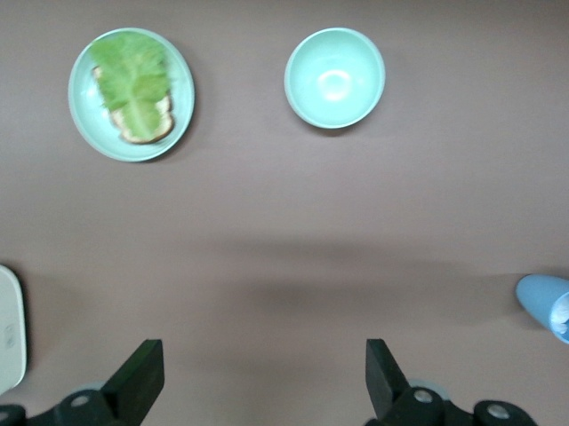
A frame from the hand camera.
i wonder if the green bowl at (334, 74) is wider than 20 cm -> no
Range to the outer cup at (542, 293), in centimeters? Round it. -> 49
